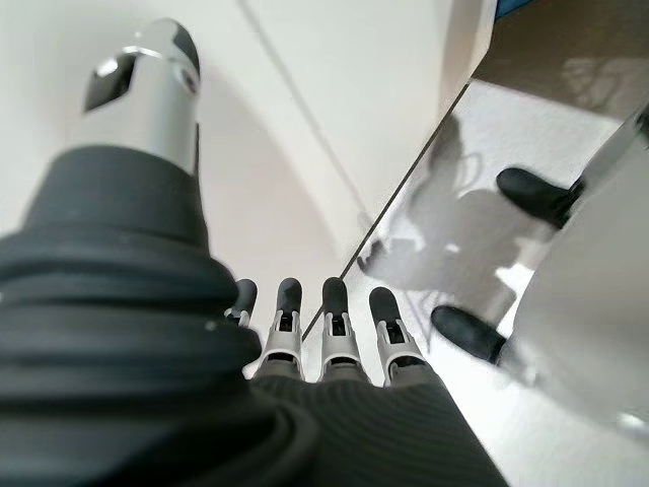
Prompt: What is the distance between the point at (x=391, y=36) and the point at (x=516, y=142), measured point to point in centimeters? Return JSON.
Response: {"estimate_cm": 43.3}

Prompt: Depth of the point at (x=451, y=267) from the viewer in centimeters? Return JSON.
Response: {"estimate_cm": 60.6}

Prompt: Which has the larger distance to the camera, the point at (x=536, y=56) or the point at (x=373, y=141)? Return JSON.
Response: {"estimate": "point at (x=536, y=56)"}

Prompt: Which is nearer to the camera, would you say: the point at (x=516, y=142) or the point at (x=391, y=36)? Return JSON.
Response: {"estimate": "point at (x=391, y=36)"}

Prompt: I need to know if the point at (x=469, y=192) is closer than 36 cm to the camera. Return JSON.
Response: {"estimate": false}

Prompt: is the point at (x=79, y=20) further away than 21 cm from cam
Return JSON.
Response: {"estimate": false}

